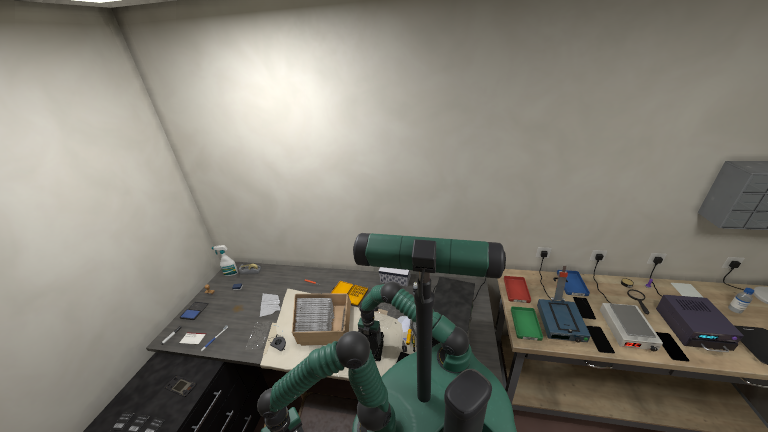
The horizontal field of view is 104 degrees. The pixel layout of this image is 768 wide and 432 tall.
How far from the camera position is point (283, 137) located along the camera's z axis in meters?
1.868

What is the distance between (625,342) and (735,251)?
0.964 m

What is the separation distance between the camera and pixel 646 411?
1806 mm

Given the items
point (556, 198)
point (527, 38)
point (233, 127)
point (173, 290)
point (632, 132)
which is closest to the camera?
point (527, 38)

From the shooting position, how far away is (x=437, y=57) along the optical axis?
1500 millimetres

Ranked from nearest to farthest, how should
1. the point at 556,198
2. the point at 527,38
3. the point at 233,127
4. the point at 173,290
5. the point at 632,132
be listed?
1. the point at 527,38
2. the point at 632,132
3. the point at 556,198
4. the point at 233,127
5. the point at 173,290

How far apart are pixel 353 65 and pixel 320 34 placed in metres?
0.217

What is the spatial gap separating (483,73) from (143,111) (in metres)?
2.003

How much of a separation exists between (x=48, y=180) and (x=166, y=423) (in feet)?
4.219

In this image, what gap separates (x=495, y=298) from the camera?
2.229 meters

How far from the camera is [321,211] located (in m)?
2.104

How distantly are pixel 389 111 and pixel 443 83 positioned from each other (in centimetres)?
31.8

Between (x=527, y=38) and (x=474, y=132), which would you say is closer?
(x=527, y=38)

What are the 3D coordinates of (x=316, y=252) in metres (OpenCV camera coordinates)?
(-0.516, 0.279, 2.309)

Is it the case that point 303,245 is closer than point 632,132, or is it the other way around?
point 632,132

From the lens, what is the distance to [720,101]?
1.390 m

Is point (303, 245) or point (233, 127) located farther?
point (303, 245)

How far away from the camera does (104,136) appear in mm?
1646

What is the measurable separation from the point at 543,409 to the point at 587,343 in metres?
0.654

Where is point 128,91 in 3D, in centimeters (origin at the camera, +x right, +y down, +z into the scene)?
(-149.0, -72.6, 176.2)

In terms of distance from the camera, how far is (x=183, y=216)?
217.1 cm

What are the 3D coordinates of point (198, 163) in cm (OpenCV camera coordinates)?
(-127.7, -36.1, 208.0)

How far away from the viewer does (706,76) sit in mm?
1352
